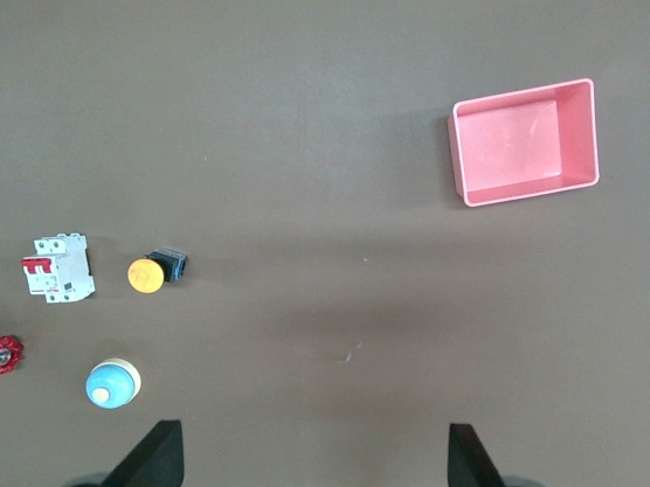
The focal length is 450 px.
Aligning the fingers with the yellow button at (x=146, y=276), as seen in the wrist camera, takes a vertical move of 14 mm up.
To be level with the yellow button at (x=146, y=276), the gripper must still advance 340 mm.
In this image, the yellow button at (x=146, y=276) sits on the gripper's left.
